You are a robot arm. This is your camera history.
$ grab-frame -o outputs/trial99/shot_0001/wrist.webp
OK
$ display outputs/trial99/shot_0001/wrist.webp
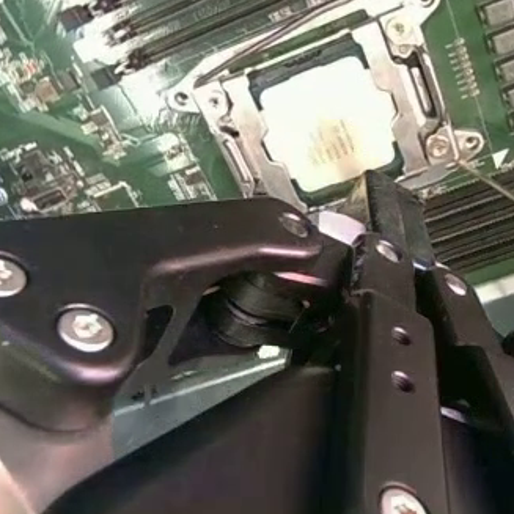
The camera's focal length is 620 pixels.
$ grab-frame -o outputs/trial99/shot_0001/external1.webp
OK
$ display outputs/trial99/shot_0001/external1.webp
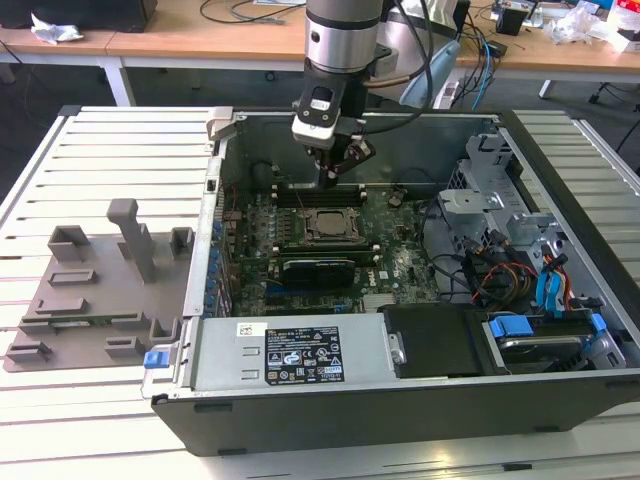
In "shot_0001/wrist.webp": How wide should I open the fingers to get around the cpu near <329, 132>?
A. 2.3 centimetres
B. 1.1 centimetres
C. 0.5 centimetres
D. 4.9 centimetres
D.
